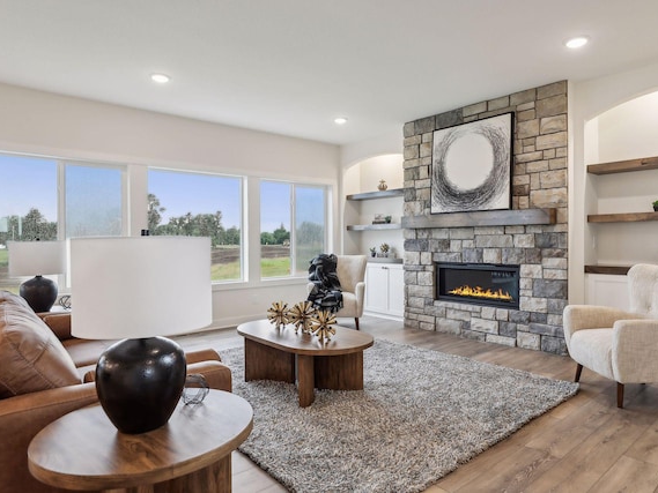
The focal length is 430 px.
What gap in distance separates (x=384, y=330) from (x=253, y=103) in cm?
311

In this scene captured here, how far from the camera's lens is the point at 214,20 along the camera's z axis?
301 cm

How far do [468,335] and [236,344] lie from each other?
2643mm

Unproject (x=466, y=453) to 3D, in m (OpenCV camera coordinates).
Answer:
(0.72, 1.07, 2.22)

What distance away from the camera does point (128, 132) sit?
16.2 ft

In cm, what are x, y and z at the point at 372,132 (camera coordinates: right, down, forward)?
(62, -162, 608)

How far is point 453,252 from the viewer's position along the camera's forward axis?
512 cm

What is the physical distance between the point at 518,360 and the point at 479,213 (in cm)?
164

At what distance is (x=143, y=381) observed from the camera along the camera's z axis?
4.32 ft

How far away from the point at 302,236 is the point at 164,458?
18.2 feet

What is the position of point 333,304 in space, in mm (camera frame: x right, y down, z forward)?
(58, 697, 5192)

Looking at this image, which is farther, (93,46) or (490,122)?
(490,122)

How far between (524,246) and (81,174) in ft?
15.9

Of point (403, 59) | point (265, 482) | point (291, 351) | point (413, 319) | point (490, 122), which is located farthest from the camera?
point (413, 319)

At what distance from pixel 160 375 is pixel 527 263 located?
4.04 meters

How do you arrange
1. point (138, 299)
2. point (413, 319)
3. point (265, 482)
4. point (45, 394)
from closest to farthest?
point (138, 299) < point (45, 394) < point (265, 482) < point (413, 319)

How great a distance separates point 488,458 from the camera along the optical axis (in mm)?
2204

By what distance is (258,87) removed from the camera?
14.1 ft

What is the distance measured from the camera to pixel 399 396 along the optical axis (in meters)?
3.02

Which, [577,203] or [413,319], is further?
[413,319]

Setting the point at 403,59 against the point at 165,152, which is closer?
the point at 403,59

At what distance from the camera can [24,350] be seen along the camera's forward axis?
157 centimetres

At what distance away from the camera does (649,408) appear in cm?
283
